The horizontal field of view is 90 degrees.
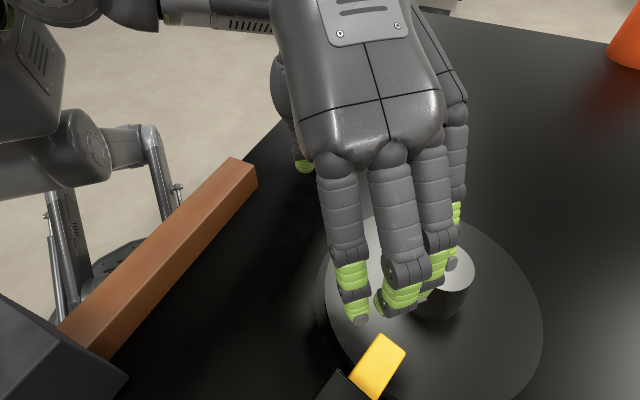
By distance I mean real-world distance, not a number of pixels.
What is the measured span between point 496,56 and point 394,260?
645 millimetres

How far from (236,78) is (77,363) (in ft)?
7.434

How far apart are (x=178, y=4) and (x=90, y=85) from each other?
2357 millimetres

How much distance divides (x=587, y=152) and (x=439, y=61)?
1.402ft

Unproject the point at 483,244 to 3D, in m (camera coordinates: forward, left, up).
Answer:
(0.281, -0.142, -0.039)

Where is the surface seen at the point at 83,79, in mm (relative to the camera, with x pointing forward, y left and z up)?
(2203, 1615, 823)

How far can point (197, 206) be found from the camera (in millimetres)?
325

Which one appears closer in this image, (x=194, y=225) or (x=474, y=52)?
(x=194, y=225)

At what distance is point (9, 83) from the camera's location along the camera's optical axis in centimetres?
34.1

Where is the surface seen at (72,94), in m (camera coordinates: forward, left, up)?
(2.080, 1.595, 0.680)

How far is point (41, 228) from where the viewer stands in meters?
1.389

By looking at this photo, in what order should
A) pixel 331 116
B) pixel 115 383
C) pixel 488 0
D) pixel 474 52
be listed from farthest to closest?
pixel 488 0, pixel 474 52, pixel 115 383, pixel 331 116

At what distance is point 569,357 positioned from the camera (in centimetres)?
26.6

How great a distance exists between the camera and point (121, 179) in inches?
62.31

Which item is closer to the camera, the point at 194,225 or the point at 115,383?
the point at 115,383

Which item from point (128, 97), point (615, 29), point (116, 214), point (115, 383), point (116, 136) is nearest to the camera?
point (115, 383)

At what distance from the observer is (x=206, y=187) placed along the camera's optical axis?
34.2cm

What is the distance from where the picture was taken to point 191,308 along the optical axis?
292 millimetres

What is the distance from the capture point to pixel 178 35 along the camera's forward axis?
105.10 inches

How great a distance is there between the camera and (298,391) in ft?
0.819

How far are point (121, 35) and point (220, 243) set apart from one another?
312.3 cm

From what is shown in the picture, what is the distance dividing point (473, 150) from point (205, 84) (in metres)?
2.109

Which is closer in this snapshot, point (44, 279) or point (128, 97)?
point (44, 279)
